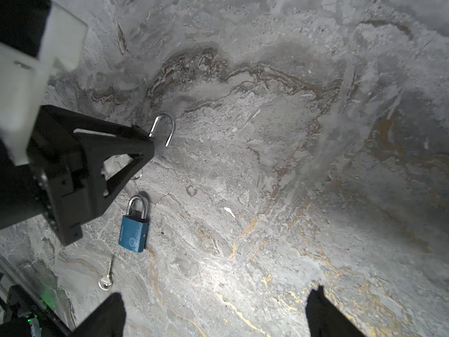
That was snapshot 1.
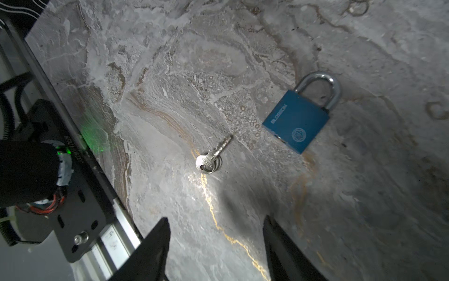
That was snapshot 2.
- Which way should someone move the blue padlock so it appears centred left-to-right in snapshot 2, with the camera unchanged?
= left
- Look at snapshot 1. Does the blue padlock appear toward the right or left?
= left
